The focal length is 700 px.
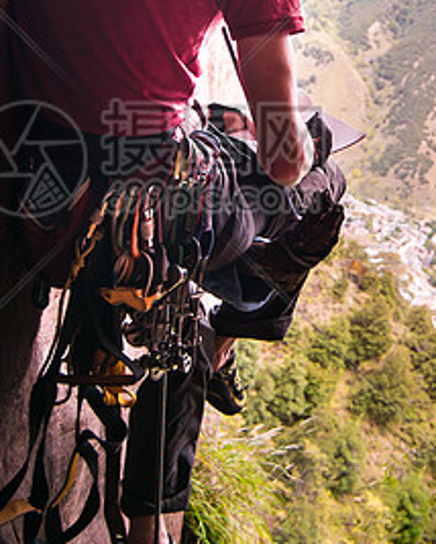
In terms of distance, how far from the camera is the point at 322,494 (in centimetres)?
896

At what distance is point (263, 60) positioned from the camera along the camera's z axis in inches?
66.2

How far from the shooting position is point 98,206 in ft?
6.09

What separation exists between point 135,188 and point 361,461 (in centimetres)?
914

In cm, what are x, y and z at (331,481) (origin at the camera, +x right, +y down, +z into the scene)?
(133, 247, 920)

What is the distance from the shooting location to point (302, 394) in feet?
34.4

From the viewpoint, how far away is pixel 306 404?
1040 cm

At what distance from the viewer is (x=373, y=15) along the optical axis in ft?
187

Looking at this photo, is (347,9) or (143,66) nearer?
(143,66)

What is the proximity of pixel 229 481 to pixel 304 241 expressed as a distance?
9.78 ft

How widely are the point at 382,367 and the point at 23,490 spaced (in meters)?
11.2

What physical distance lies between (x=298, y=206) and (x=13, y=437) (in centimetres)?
121

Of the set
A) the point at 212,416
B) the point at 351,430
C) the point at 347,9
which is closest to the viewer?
the point at 212,416

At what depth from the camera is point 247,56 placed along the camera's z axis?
1.68 meters

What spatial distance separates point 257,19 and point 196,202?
22.2 inches

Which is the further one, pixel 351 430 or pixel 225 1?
pixel 351 430

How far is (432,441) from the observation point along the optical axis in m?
13.3

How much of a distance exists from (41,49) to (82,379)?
0.93 m

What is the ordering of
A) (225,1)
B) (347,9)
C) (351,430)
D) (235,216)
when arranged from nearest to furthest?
(225,1)
(235,216)
(351,430)
(347,9)

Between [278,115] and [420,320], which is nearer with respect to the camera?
[278,115]

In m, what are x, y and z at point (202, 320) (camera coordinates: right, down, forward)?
(-0.06, 0.16, 2.54)

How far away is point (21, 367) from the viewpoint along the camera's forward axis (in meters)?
2.32

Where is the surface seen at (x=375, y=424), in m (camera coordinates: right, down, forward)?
(2.41, 2.29, 11.78)
